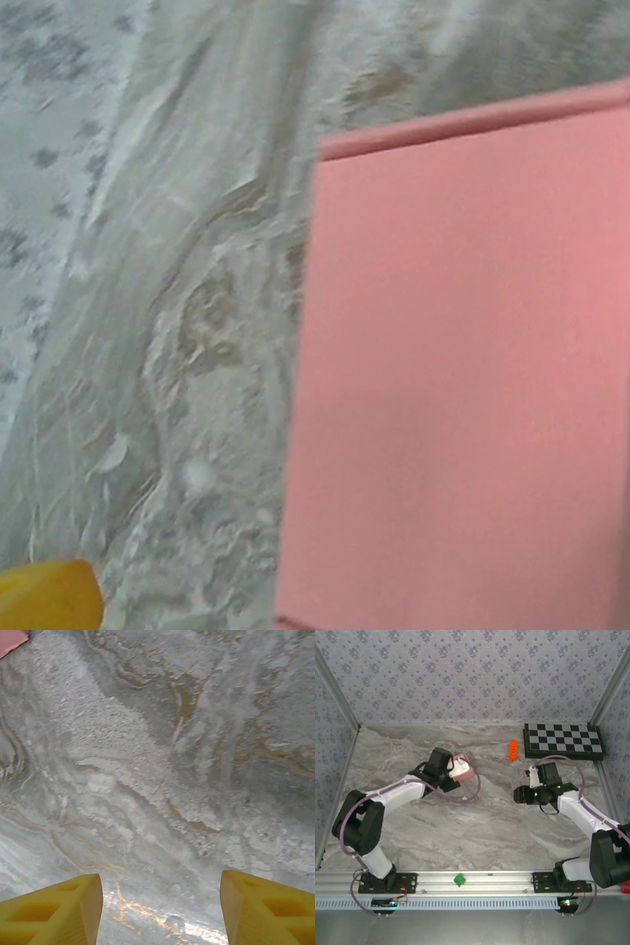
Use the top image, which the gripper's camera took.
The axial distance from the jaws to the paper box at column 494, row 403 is 6.5 cm.
